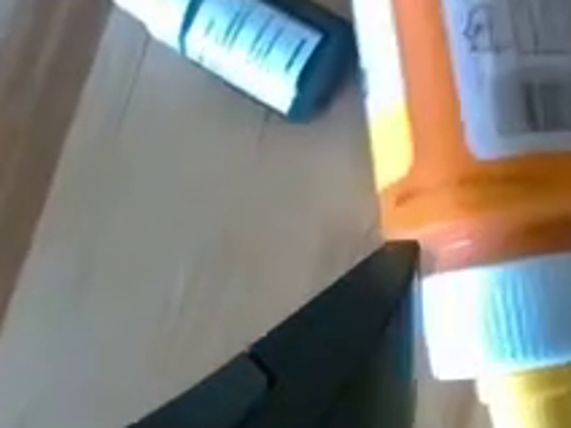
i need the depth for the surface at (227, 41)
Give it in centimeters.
14.2 centimetres.
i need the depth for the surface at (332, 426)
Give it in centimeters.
6.7 centimetres.
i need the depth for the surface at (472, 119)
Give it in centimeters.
11.4 centimetres.
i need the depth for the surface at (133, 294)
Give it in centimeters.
15.7 centimetres.
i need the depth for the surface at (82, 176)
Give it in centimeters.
16.2 centimetres.
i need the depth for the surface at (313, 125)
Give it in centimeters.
15.4 centimetres.
